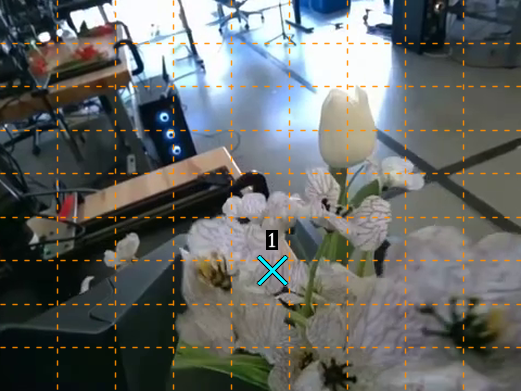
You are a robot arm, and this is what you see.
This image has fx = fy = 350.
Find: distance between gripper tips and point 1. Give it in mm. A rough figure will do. 9 mm
